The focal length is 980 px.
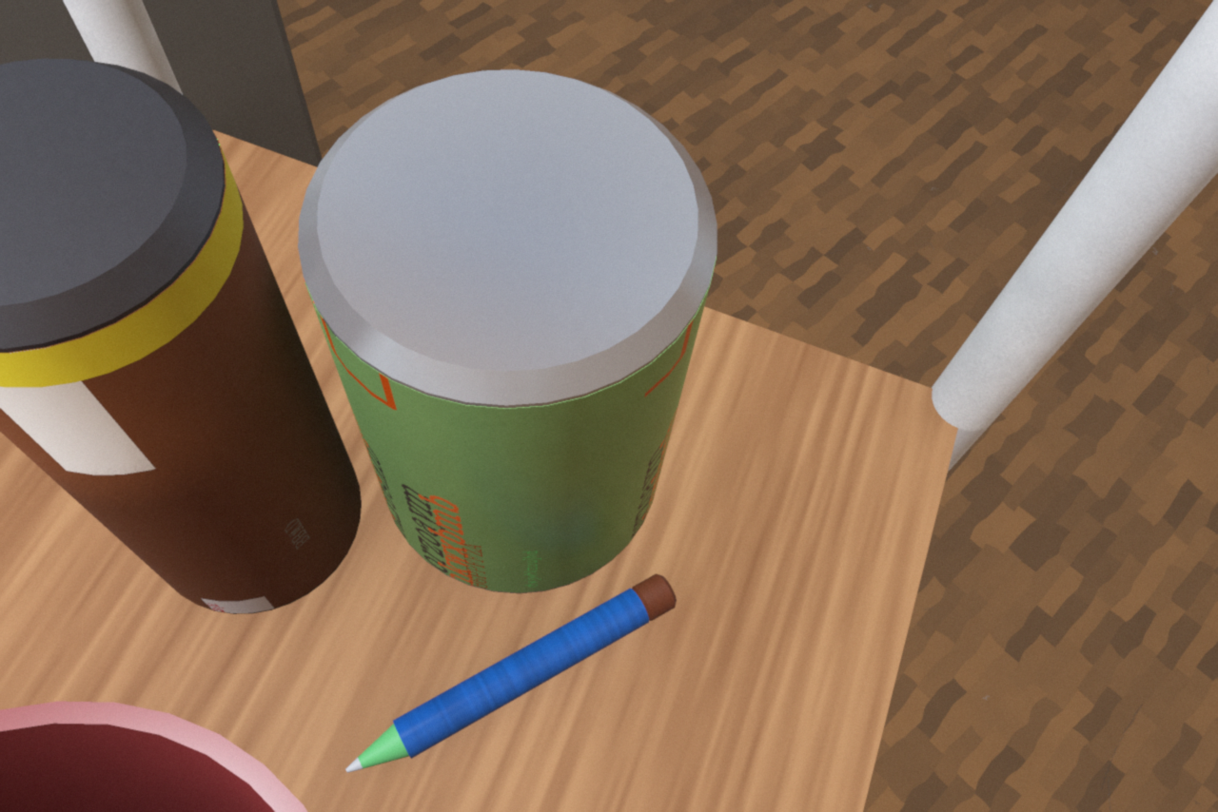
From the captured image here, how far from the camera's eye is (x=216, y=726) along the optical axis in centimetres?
23.2

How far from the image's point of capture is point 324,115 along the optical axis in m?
0.726

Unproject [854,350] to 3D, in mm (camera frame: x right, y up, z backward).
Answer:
(164, 37, -658)

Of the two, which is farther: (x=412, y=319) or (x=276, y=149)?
(x=276, y=149)

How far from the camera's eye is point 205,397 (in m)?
0.159

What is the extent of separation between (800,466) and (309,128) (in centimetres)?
39.1

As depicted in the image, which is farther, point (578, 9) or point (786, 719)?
point (578, 9)

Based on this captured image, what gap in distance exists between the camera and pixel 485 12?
2.580 feet

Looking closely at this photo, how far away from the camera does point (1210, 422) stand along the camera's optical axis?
649 millimetres

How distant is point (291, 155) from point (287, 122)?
2.3cm

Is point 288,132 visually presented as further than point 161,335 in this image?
Yes

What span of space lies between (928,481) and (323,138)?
575 mm

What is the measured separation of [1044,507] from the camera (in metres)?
0.612

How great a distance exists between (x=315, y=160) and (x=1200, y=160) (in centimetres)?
48.0

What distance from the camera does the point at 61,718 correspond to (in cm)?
13.7

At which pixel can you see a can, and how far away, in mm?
(511, 315), 161 mm

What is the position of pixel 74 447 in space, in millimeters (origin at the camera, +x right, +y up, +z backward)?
(-85, -7, -156)

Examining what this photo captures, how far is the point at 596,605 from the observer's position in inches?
9.90
